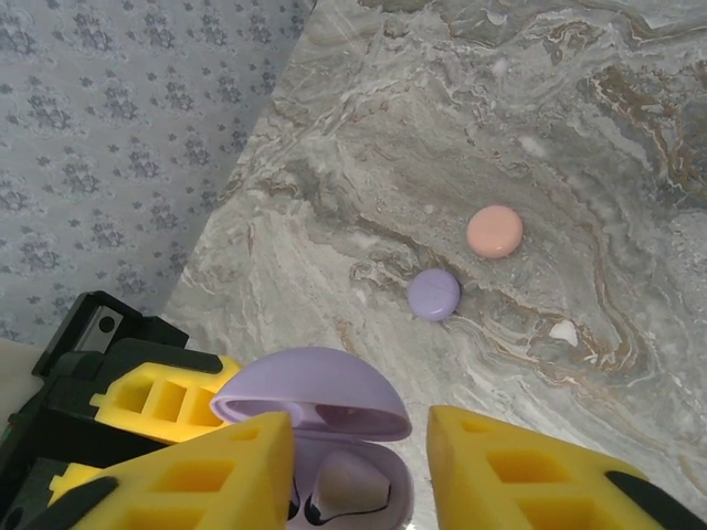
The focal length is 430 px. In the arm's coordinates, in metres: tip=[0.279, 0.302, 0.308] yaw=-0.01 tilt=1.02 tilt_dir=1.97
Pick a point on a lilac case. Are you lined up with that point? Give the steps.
Lilac case: at (343, 405)
Going straight down, the gripper lands at: (369, 430)
Gap right in the image: about -0.002 m
Gap up in the image: about 0.005 m
Image right, in the arm's axes = (cos(yaw), sin(yaw)) = (cos(-0.01), sin(-0.01)) = (1.000, -0.010)
Image up, in the arm's axes = (-sin(yaw), cos(yaw)) = (0.010, 1.000)
Move = gap right * image right + gap up * image up = -0.002 * (1.000, -0.010) + 0.005 * (0.010, 1.000) = (-0.002, 0.005) m
Target = tip + move = (0.279, 0.302) + (-0.002, 0.005) = (0.277, 0.307) m
Length of the move = sqrt((-0.002)^2 + 0.005^2) = 0.005 m
Lined up (within 0.02 m)? 0.005 < 0.02, so yes
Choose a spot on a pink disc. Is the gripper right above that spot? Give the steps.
Pink disc: at (494, 231)
Going straight down, the gripper lands at: (369, 430)
Gap right in the image: about -0.024 m, after correcting for the viewing angle (in raw pixels, the point is right of the landing spot)
Gap up in the image: about 0.184 m
Image right, in the arm's axes = (cos(yaw), sin(yaw)) = (cos(-0.01), sin(-0.01)) = (1.000, -0.010)
Image up, in the arm's axes = (-sin(yaw), cos(yaw)) = (0.010, 1.000)
Move = gap right * image right + gap up * image up = -0.024 * (1.000, -0.010) + 0.184 * (0.010, 1.000) = (-0.022, 0.184) m
Target = tip + move = (0.279, 0.302) + (-0.022, 0.184) = (0.257, 0.486) m
Length of the move = sqrt((-0.022)^2 + 0.184^2) = 0.185 m
Lined up (within 0.02 m)? 0.185 >= 0.02, so no
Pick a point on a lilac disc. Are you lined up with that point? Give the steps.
Lilac disc: at (433, 292)
Going straight down, the gripper lands at: (369, 430)
Gap right in the image: about -0.086 m, after correcting for the viewing angle (in raw pixels, the point is right of the landing spot)
Gap up in the image: about 0.141 m
Image right, in the arm's axes = (cos(yaw), sin(yaw)) = (cos(-0.01), sin(-0.01)) = (1.000, -0.010)
Image up, in the arm's axes = (-sin(yaw), cos(yaw)) = (0.010, 1.000)
Move = gap right * image right + gap up * image up = -0.086 * (1.000, -0.010) + 0.141 * (0.010, 1.000) = (-0.085, 0.142) m
Target = tip + move = (0.279, 0.302) + (-0.085, 0.142) = (0.194, 0.444) m
Length of the move = sqrt((-0.085)^2 + 0.142^2) = 0.165 m
Lined up (within 0.02 m)? 0.165 >= 0.02, so no
